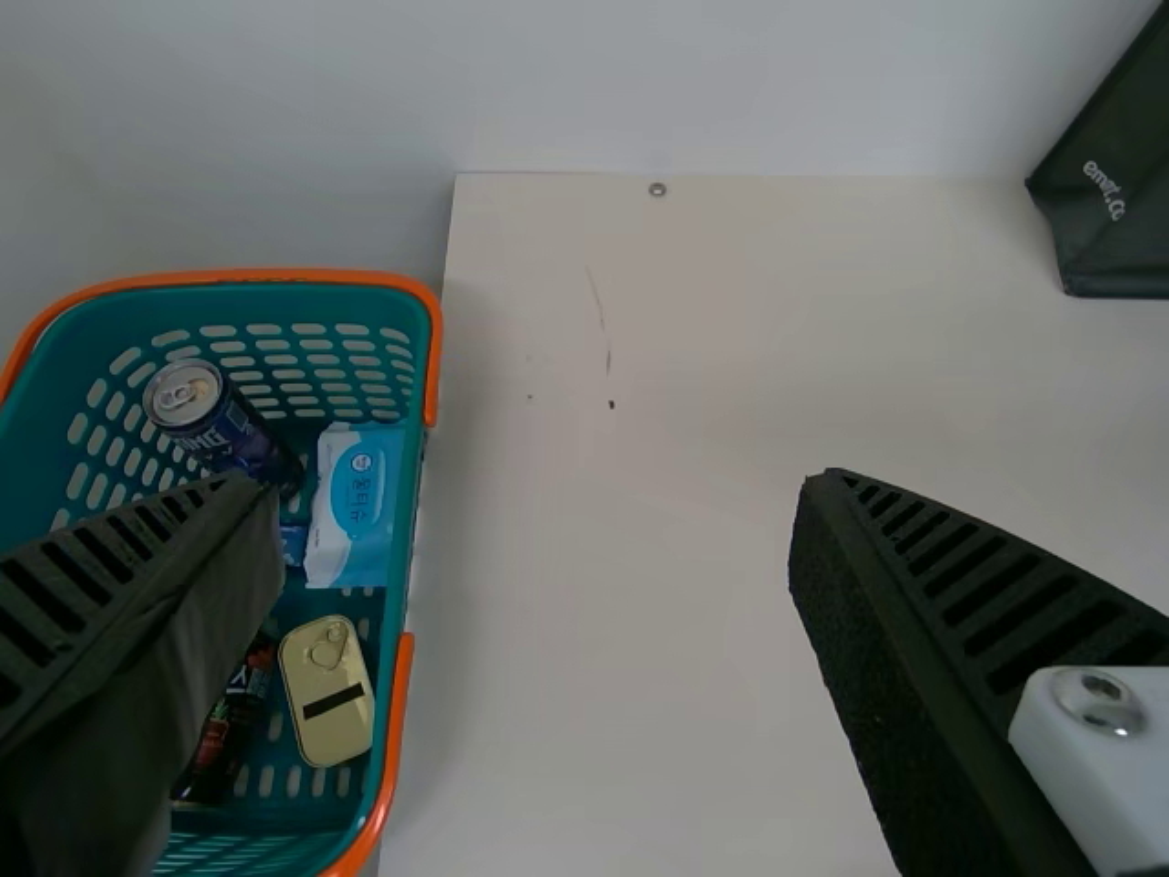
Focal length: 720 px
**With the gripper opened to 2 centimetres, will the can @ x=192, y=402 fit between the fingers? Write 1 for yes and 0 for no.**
0

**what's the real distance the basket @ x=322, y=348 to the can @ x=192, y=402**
approx 10.4 centimetres

